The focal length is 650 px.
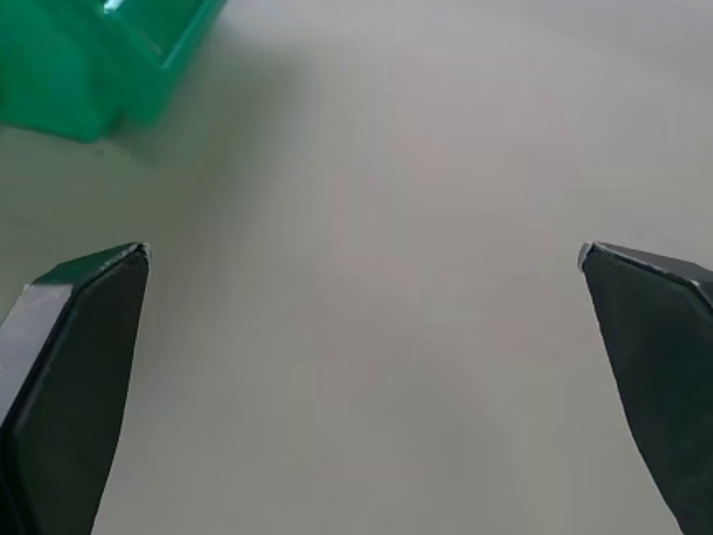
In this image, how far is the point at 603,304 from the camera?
0.337ft

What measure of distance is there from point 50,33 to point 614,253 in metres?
0.148

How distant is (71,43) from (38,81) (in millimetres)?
20

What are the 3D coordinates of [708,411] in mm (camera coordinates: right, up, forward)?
(40, -16, 77)

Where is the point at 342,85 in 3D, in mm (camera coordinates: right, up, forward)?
(-5, 68, 239)

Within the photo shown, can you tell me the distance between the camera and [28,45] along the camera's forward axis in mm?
167

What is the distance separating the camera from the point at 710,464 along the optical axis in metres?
0.077

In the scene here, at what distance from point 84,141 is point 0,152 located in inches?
1.02

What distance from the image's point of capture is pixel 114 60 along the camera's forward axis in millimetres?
169

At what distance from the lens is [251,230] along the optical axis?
0.188 metres

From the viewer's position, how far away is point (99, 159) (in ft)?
0.646

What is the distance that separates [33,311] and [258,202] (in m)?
0.127

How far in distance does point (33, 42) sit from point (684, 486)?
0.175 meters

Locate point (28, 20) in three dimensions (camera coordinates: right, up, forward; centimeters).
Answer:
(-8.5, 6.5, 16.0)

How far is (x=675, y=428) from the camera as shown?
0.083m

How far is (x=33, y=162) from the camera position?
0.627ft

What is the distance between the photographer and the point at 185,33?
7.73 inches
